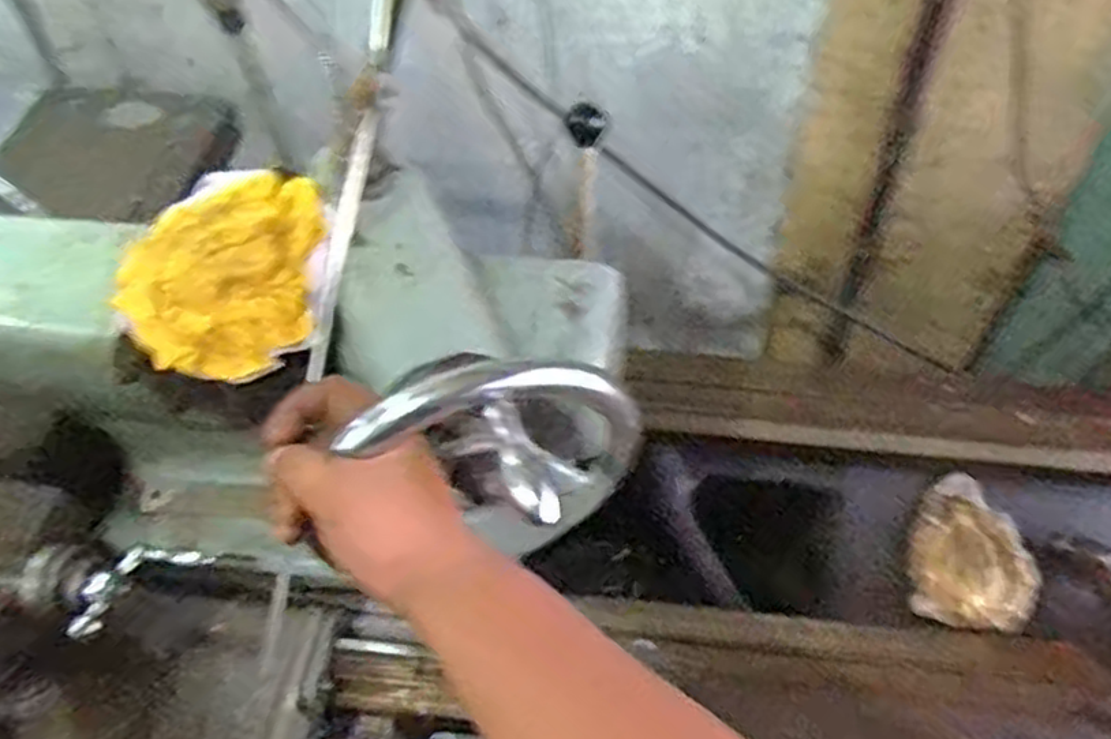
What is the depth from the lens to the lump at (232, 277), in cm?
59.3
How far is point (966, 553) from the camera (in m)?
0.864
